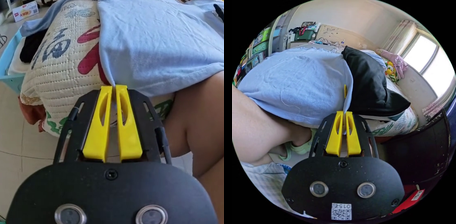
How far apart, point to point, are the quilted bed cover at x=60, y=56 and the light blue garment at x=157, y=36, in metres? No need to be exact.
0.19 meters
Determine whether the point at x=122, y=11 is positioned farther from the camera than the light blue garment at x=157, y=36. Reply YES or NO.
YES
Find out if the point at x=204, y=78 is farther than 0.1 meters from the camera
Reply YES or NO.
YES
